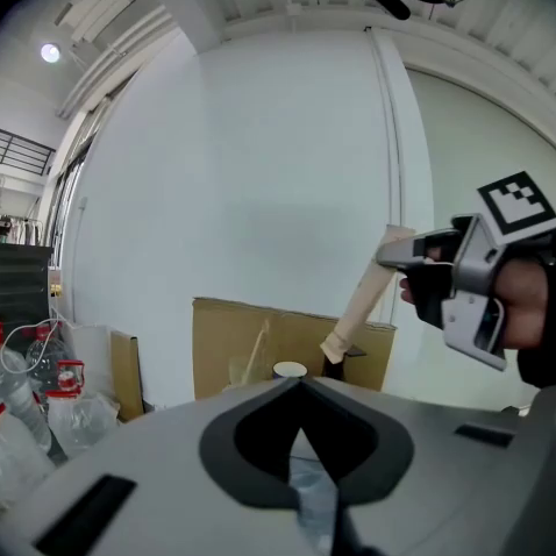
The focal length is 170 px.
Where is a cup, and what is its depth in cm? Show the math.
Pixel: (289, 371)
Endpoints: (272, 369), (306, 369)
Size in pixels = 306 − 272 = 34 px
Actual size ≈ 7.4 cm
Distance from the camera = focal length × actual size / size in pixels = 170 × 7.4 / 34 = 37.0 cm
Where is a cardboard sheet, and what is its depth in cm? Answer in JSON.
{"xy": [252, 334], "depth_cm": 48.7}
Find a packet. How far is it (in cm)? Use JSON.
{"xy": [362, 300], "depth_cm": 23.3}
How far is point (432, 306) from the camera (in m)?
0.18
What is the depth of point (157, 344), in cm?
57.5
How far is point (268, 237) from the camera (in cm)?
49.0
